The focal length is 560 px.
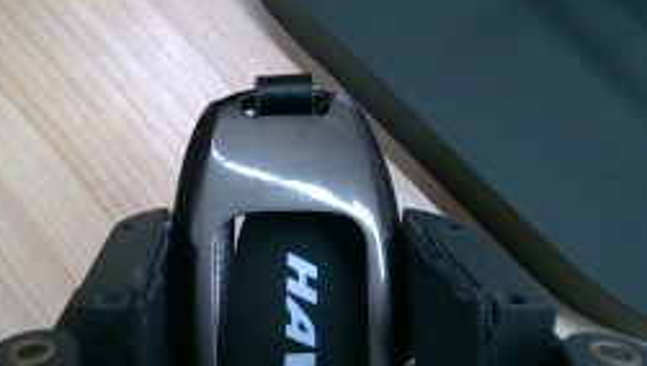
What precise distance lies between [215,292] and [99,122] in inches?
6.84

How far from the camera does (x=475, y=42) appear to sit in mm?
255

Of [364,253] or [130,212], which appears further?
[130,212]

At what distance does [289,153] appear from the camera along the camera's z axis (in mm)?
88

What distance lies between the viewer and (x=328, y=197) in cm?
8.5

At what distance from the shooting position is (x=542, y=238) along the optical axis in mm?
202

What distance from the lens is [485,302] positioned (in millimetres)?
71

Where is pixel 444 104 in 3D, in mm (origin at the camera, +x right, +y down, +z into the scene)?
(49, -32, 245)

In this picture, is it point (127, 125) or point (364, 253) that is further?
point (127, 125)

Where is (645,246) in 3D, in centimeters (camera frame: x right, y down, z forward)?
(12.2, 2.5, 23.5)

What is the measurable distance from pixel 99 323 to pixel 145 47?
200 mm

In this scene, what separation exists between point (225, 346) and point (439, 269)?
0.107 ft

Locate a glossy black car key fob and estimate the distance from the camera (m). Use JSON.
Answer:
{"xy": [292, 349], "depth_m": 0.081}

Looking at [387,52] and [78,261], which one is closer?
[78,261]

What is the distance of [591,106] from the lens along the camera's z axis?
250 mm

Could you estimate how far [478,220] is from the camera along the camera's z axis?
0.755ft

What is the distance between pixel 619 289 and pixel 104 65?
0.23 metres

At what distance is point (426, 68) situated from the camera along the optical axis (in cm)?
24.9
